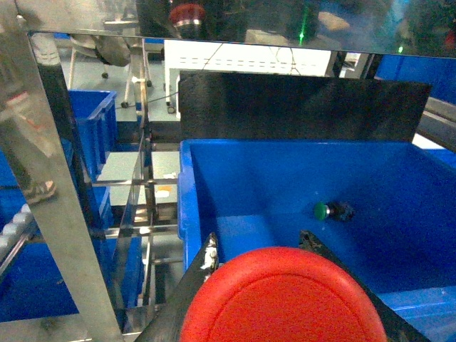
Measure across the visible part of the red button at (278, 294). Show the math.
Real size: about 3.9 cm
Endpoints: (196, 294), (366, 294)
Size in pixels = 366 - 196 = 170 px
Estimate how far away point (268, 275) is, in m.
0.062
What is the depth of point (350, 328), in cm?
6.3
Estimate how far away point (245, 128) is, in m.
0.522
